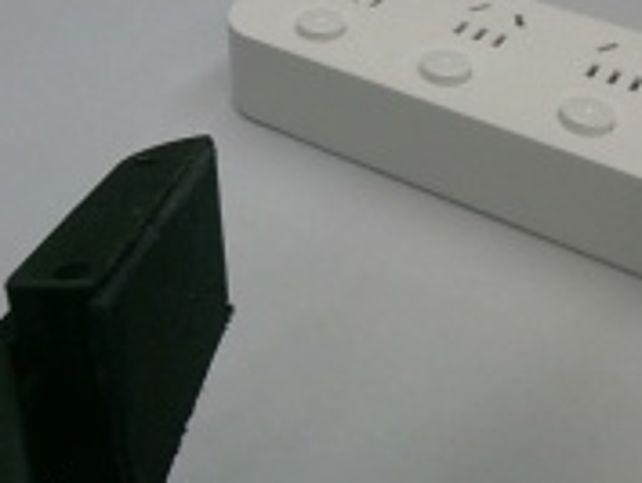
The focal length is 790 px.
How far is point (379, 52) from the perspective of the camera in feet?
0.74

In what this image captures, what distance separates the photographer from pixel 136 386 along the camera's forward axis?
0.08 m

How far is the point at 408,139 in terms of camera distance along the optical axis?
0.22 m

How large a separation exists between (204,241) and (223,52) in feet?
0.66

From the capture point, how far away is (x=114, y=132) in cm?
25.8

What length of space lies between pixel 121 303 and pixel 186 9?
25.4cm

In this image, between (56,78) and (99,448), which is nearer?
(99,448)

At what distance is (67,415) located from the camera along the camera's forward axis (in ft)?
0.26

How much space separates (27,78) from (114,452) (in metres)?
0.23

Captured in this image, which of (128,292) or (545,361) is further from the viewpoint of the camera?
(545,361)

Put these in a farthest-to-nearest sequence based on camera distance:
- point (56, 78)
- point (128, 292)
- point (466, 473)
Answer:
1. point (56, 78)
2. point (466, 473)
3. point (128, 292)

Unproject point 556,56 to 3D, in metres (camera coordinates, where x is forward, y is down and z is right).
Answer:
(0.223, -0.054, 0.069)

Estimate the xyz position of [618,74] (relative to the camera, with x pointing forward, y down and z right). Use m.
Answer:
(0.217, -0.048, 0.085)

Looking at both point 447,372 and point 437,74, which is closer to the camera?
point 447,372

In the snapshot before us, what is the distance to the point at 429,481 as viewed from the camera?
16.6 centimetres

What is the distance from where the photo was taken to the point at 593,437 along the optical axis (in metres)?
0.17

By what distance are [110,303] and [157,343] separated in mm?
12

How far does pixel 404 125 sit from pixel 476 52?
32 millimetres

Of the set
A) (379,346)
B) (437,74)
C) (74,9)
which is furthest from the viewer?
(74,9)

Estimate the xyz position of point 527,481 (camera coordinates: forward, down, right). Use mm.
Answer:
(164, 51, 44)

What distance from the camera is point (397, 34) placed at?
9.21 inches

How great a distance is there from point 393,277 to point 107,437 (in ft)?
0.44

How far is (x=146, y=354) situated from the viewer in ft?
0.28
